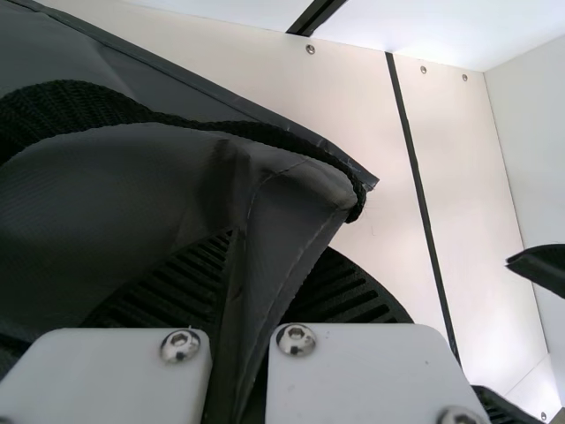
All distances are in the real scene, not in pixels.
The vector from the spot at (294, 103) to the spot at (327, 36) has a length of thirteen centimetres.
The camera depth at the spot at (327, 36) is forty-eight centimetres.
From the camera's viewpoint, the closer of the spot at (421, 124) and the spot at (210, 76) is the spot at (210, 76).
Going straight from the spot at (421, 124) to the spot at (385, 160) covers twelve centimetres.
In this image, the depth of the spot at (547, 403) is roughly sixty-five centimetres.
